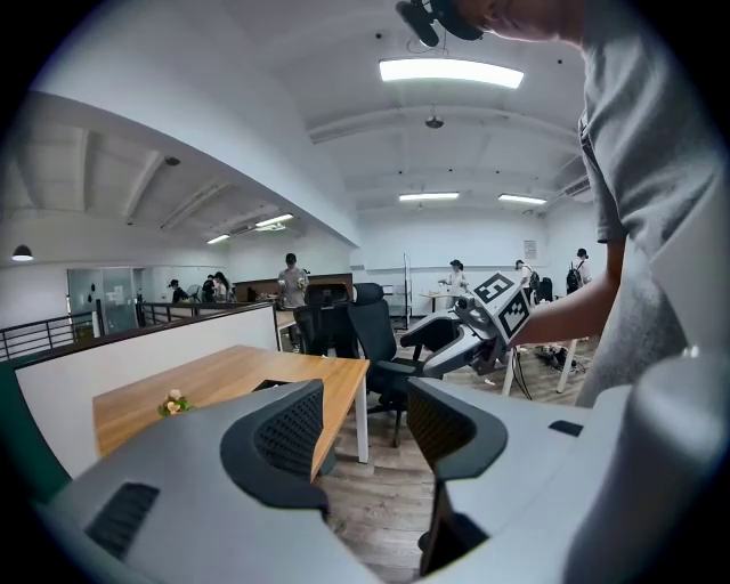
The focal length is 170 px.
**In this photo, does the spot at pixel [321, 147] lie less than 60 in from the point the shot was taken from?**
Nope.

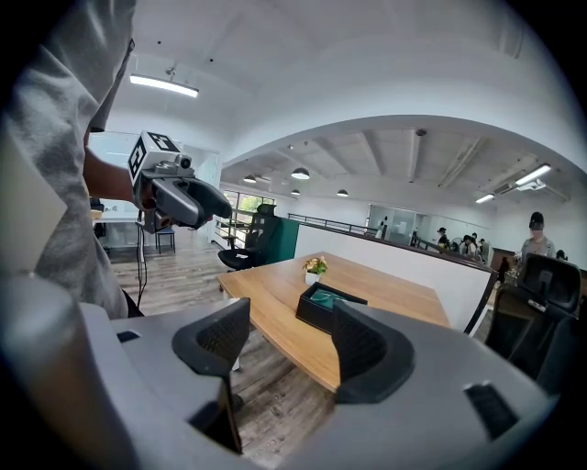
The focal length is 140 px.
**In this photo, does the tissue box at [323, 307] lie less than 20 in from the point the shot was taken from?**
Yep.

